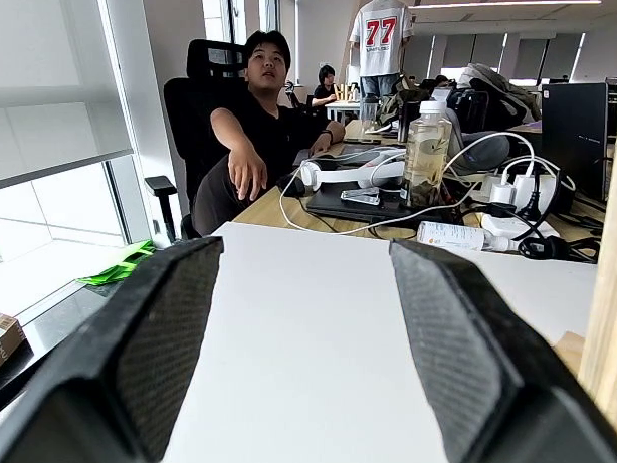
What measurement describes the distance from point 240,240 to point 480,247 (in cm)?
38.7

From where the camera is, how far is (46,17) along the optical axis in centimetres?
115.0

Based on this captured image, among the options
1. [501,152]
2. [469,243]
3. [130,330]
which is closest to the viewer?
[130,330]

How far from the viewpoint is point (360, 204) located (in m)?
0.634

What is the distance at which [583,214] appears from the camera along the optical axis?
642 mm

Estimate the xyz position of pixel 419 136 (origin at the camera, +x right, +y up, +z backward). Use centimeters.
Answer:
(19.3, 16.6, -53.4)

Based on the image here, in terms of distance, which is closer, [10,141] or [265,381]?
[265,381]

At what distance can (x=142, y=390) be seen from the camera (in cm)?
5.7

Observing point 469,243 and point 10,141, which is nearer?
point 469,243

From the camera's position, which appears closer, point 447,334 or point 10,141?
point 447,334

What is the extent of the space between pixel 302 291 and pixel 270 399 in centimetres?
15.1

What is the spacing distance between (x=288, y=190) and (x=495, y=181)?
44.0 cm

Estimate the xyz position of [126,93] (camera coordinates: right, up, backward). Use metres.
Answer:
(-0.854, 0.644, -1.437)

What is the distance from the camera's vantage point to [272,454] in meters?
0.212

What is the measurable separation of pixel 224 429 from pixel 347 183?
602mm

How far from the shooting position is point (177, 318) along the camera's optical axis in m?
0.069

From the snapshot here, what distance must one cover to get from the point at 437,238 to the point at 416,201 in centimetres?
11.9

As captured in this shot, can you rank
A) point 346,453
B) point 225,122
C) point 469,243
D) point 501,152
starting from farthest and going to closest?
point 225,122, point 501,152, point 469,243, point 346,453

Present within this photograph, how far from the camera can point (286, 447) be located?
8.50 inches

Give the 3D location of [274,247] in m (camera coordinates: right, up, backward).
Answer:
(-0.056, -0.026, -0.503)

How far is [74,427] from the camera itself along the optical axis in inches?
1.87

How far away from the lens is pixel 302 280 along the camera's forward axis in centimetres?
41.1

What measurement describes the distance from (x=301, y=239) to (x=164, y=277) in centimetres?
46.5
